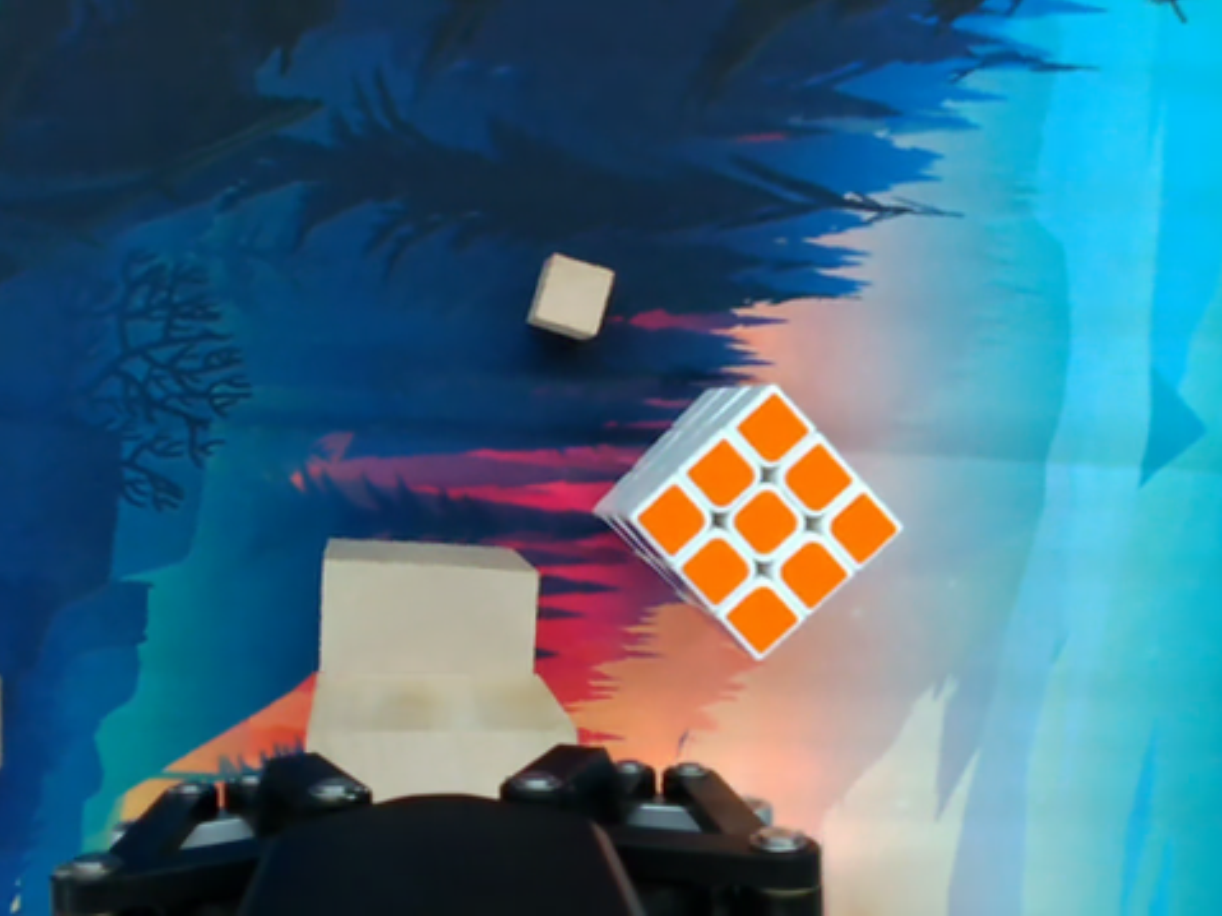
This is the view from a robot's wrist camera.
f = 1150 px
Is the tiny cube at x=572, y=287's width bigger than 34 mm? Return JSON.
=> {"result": false}
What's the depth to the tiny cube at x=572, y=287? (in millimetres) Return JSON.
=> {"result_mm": 348}
